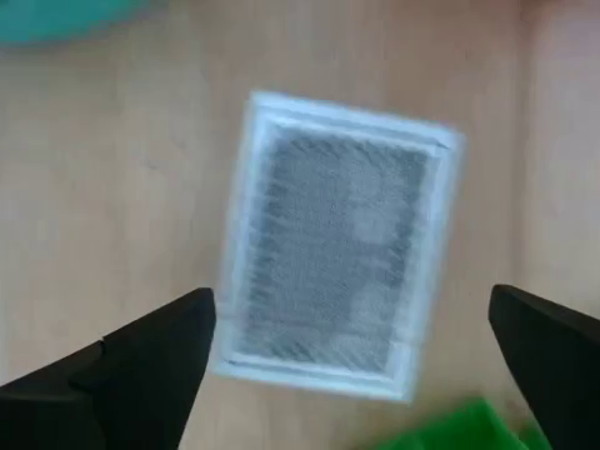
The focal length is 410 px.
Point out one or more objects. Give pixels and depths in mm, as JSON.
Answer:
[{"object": "small white card", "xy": [338, 245], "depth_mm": 149}, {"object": "bare wooden table", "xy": [59, 188], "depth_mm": 144}]

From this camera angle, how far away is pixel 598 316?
15.5cm

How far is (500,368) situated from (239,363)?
0.102 m

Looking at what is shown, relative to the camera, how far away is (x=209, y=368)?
0.499 feet

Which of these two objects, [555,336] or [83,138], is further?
[83,138]

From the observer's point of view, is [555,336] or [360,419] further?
[360,419]

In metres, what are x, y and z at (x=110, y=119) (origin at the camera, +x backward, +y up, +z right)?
(-0.142, 0.037, -0.066)

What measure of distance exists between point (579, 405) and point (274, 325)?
10.0cm

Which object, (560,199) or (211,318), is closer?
(211,318)

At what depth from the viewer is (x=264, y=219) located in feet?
0.483

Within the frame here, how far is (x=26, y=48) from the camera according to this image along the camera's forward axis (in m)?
0.139

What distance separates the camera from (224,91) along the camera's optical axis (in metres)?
0.142

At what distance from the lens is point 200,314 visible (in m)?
0.097

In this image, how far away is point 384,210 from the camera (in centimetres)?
14.8

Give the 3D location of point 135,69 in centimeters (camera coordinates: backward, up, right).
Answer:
(-14.1, 5.4, -5.7)

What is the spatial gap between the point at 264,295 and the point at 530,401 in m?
0.091

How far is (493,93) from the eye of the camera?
5.71 inches

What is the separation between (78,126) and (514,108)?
15.6 centimetres
